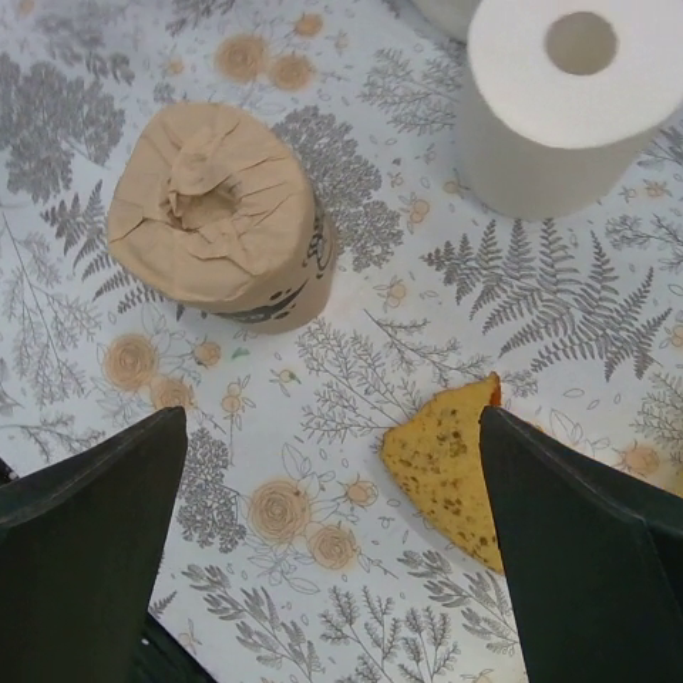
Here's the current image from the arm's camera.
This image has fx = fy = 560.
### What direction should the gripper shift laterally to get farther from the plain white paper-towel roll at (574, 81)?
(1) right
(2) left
(2) left

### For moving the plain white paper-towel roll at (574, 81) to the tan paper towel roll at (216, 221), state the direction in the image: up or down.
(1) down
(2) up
(1) down

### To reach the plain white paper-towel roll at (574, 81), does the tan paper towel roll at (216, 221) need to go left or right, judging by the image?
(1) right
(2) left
(1) right

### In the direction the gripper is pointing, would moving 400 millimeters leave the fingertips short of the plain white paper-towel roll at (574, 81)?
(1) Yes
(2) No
(2) No

